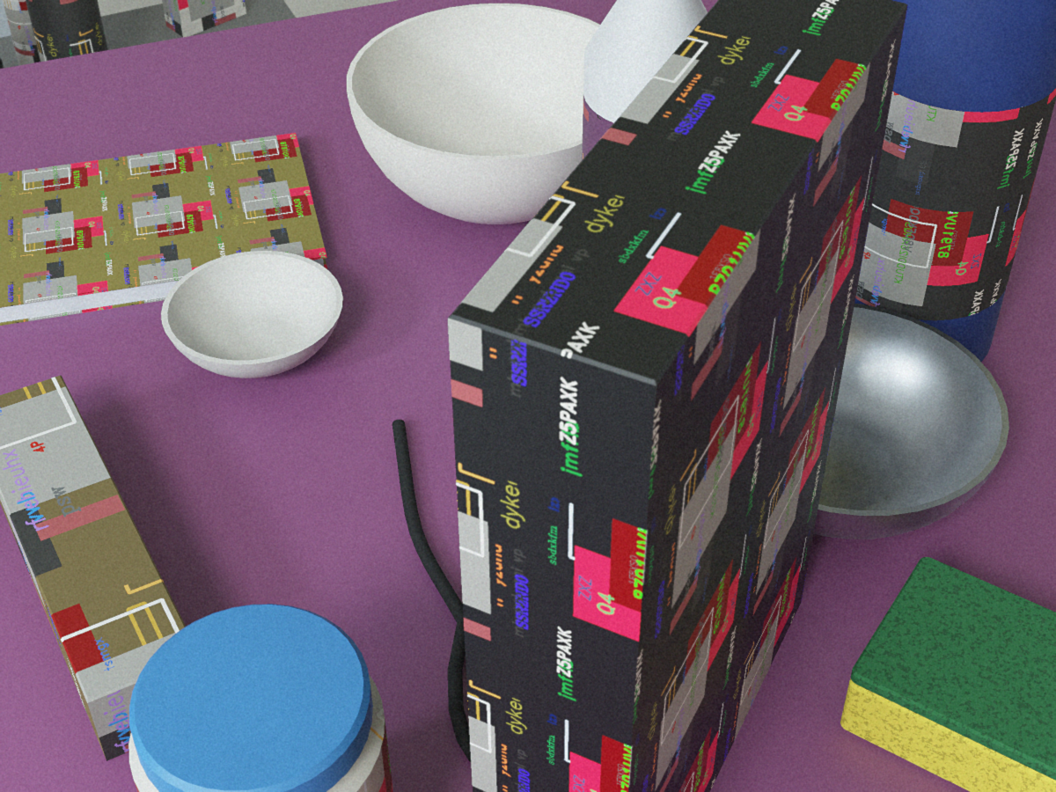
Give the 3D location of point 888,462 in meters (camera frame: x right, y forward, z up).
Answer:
(0.167, 0.709, -0.031)

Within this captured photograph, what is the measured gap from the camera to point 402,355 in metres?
0.773

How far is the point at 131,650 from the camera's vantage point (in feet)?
1.925

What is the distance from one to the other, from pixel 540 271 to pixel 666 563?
0.087 m

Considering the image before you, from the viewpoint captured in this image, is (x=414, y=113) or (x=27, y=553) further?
(x=414, y=113)

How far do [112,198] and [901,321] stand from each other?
0.436 metres

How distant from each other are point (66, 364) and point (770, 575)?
1.289 feet

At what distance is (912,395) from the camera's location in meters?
0.724

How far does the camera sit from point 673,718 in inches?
18.61

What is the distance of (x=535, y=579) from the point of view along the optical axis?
1.317ft

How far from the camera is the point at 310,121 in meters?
0.934

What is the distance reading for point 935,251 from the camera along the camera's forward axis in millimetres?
701

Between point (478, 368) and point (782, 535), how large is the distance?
8.95 inches

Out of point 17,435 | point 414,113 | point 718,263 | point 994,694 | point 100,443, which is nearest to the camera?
point 718,263

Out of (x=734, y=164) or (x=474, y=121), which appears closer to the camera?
(x=734, y=164)

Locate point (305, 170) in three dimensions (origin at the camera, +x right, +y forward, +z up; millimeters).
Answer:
(-130, 895, 132)

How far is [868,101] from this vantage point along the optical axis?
1.485ft

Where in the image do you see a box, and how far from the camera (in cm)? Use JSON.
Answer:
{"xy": [82, 553], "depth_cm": 62.3}
